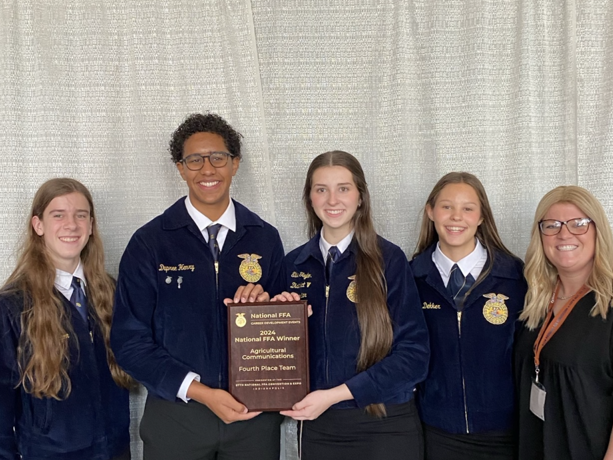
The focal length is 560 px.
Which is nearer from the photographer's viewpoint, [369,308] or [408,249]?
[369,308]

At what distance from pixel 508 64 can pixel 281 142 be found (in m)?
1.14

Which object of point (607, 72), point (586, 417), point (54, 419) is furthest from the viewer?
point (607, 72)

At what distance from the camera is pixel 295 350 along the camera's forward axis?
1977 millimetres

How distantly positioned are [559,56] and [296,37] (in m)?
1.26

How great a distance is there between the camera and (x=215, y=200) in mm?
2223

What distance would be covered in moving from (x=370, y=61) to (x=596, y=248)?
4.36ft

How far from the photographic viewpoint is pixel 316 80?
2.65 m

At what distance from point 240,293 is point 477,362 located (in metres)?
0.92

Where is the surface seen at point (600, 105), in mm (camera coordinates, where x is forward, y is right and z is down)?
(2622, 1412, -598)

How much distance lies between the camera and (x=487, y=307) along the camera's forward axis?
6.92 feet

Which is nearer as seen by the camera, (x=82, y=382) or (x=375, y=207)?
(x=82, y=382)

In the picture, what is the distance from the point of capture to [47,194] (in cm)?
238

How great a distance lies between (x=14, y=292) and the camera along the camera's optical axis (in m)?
2.25

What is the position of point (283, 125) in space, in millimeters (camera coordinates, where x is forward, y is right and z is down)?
(2659, -107, -497)

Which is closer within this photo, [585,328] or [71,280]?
[585,328]

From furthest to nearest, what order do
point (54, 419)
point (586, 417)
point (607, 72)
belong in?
1. point (607, 72)
2. point (54, 419)
3. point (586, 417)

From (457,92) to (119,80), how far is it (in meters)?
1.62

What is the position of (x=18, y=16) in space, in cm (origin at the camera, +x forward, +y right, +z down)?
(270, -137, -102)

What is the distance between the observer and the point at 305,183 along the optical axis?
2.52 m

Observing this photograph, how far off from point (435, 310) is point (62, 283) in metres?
1.51

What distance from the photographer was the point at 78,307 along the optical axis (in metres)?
2.30

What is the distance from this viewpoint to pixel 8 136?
2726 millimetres
